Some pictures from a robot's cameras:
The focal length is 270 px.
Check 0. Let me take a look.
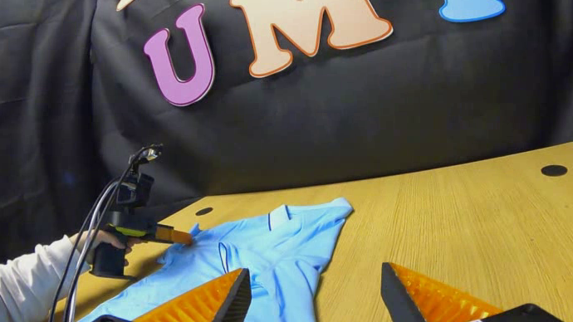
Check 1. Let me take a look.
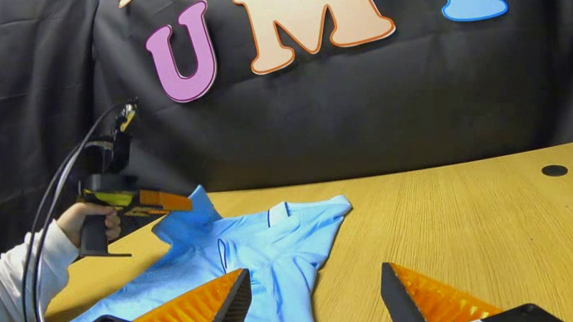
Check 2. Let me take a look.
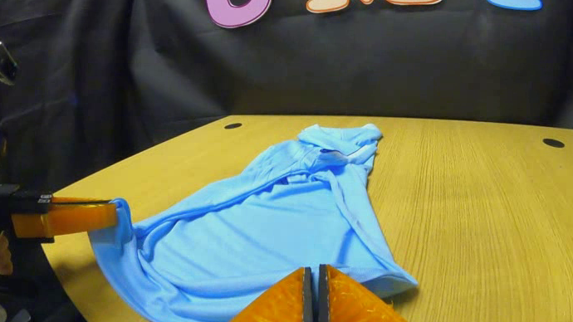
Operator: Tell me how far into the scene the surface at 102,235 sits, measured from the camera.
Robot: 223 millimetres.
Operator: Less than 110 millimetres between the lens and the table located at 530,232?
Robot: No.
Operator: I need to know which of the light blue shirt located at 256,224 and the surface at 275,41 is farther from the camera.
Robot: The surface at 275,41.
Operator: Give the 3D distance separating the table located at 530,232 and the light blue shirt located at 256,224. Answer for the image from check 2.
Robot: 324 millimetres.
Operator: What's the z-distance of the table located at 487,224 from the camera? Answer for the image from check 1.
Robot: 274 millimetres.
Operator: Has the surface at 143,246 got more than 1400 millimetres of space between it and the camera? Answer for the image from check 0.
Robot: No.
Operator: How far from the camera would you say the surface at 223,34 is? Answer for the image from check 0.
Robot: 641 millimetres.
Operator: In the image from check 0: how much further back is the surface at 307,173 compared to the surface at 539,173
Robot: 383 millimetres.
